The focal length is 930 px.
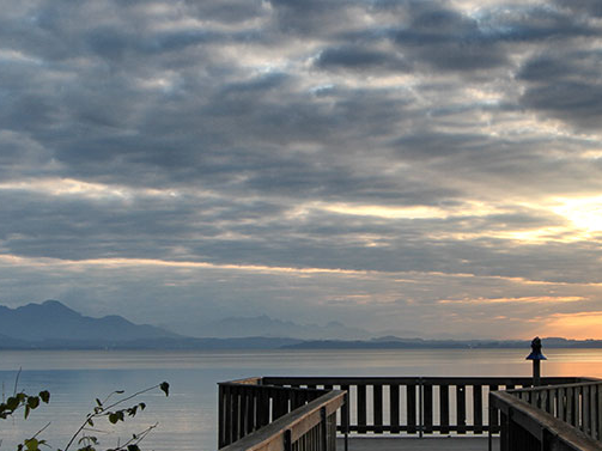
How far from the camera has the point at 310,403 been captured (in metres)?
7.71

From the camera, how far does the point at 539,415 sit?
6394mm

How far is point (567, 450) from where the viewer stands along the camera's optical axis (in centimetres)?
513

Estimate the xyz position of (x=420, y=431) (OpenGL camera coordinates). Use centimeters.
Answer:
(206, -356, -1575)

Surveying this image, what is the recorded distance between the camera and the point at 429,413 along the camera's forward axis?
1581cm

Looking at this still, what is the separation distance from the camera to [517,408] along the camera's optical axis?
24.4 feet

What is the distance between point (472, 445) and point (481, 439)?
0.83m

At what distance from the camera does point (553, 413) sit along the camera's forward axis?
11.1 metres

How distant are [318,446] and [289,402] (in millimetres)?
2382

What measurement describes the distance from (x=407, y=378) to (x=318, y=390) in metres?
4.62

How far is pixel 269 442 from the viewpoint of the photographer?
5540 mm

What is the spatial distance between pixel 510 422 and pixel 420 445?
254 inches

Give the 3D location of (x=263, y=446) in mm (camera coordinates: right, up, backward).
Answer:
(-210, -1283, -5387)

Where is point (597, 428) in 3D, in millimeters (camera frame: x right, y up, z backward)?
(4233, -2919, -12782)

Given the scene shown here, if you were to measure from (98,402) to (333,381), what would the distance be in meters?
7.32

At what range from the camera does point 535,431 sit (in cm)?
642

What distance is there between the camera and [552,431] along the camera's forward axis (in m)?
5.51
